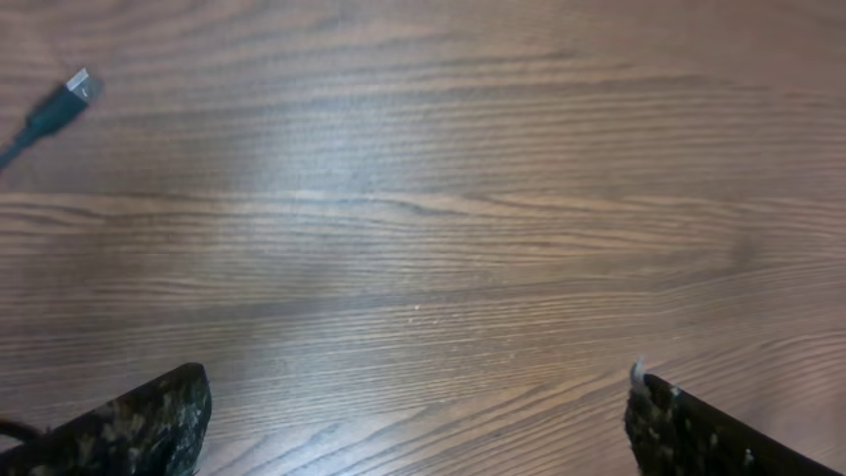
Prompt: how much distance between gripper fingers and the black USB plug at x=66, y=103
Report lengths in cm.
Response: 26

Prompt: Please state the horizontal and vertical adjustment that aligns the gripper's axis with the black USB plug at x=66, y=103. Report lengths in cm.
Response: left by 19 and up by 4

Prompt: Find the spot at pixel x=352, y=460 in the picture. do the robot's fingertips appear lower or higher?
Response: higher

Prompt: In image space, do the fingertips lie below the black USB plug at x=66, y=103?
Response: yes

